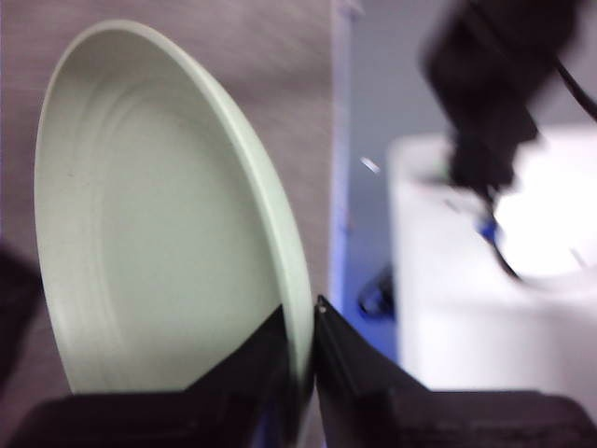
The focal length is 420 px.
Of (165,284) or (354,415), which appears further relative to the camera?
(165,284)

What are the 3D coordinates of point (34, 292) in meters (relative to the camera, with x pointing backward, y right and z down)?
(-0.390, -0.249, 0.062)

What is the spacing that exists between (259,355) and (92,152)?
0.157 meters

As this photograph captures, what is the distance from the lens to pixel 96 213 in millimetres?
216

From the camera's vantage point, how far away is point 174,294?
184mm

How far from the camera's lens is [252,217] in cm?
14.4

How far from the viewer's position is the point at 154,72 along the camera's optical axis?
0.506ft

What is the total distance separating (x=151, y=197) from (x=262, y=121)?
32.7 cm

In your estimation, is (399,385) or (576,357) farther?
(576,357)

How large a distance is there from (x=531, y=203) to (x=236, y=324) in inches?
13.18

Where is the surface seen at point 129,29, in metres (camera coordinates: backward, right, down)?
(-0.139, -0.058, -0.064)

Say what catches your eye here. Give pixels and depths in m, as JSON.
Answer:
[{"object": "pale green plate", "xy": [159, 215], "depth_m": 0.182}]

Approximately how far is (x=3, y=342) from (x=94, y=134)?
0.877 ft

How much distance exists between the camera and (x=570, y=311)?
13.31 inches

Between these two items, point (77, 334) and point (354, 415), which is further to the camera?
point (77, 334)

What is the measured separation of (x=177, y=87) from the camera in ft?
0.493

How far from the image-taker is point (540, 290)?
350 mm

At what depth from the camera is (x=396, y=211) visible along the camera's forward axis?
1.309 ft
